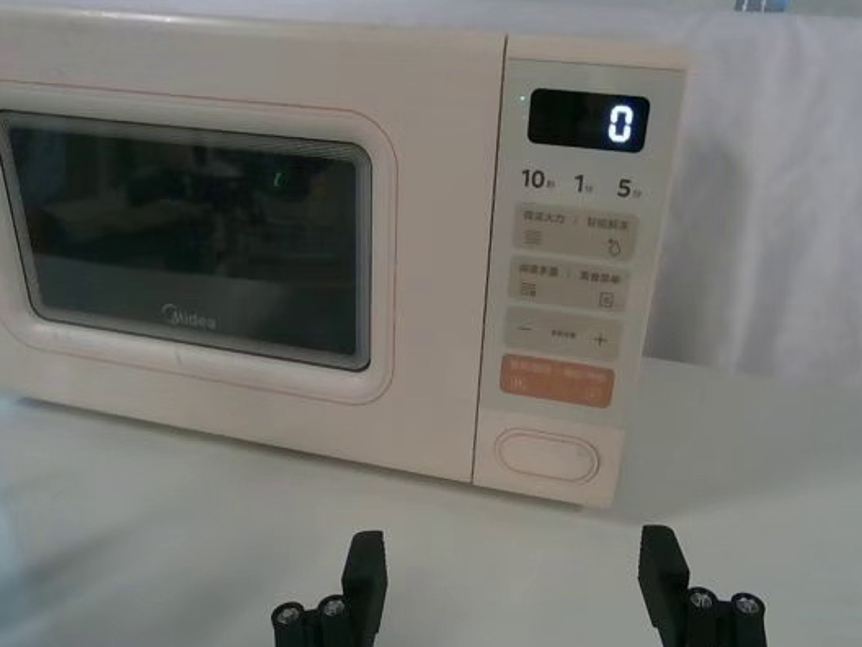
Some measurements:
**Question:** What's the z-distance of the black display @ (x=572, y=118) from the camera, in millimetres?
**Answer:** It's 289 millimetres away.

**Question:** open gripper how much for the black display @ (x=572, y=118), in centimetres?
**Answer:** About 2.3 centimetres, judging by the image.

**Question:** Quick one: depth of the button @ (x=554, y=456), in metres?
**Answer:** About 0.356 metres from the camera.

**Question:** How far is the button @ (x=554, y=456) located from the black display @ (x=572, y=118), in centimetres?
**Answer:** 17.8 centimetres or so.

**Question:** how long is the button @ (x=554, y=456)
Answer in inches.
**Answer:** Best guess, 2.2 inches.

